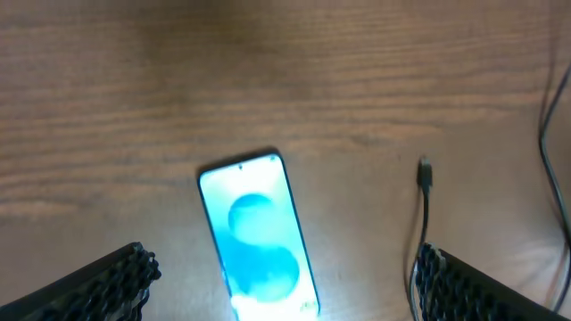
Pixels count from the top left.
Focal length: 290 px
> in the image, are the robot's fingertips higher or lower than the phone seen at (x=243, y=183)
lower
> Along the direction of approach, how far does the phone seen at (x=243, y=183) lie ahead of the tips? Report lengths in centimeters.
14.1cm
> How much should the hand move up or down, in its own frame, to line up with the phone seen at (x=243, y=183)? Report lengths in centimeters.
5.3cm down
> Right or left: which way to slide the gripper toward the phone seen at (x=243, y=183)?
left
